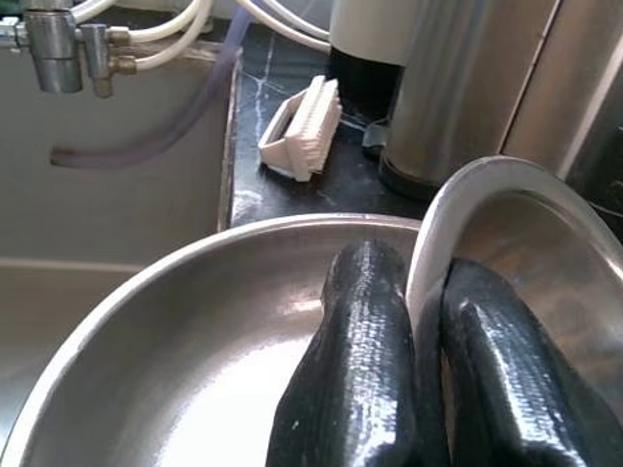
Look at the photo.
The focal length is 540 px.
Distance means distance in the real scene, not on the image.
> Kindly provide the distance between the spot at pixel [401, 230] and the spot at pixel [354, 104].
~17.6 cm
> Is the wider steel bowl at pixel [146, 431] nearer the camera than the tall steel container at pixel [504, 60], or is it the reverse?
the wider steel bowl
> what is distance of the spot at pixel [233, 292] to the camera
~17.7 cm
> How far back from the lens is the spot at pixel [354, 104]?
~35.2 cm
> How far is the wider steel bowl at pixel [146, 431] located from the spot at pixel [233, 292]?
~5.3 cm
